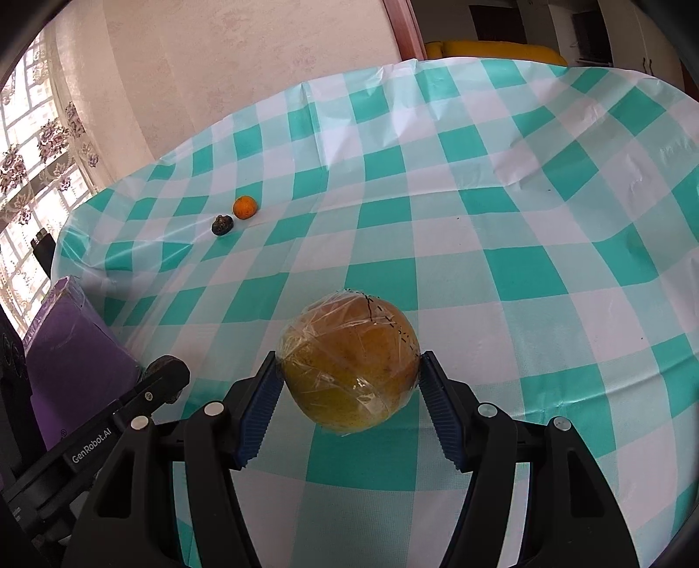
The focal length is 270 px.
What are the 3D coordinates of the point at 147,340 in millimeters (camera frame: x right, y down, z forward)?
(-237, 59, 244)

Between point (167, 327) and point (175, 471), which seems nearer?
point (175, 471)

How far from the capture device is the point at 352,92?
34.3 cm

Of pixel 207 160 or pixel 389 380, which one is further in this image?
pixel 207 160

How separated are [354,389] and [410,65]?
44.2 cm

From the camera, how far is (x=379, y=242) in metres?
0.245

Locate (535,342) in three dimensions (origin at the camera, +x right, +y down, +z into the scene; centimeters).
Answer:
(11.2, 3.2, 13.4)

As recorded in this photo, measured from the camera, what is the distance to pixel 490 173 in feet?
0.912

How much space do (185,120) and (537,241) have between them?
1.134 meters

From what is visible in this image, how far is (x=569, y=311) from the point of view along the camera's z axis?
13.8cm

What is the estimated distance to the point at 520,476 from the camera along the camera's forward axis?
90 millimetres

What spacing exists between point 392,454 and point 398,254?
0.159 meters

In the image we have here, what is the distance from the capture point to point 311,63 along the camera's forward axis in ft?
1.896

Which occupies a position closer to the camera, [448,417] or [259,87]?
[448,417]

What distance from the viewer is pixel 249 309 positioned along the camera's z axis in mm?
228

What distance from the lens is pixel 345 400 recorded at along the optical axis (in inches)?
3.78

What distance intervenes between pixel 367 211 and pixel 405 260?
0.102 meters

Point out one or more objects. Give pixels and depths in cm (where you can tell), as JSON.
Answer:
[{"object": "small dark fruit", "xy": [223, 224], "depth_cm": 36.9}, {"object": "purple box", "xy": [70, 349]}]
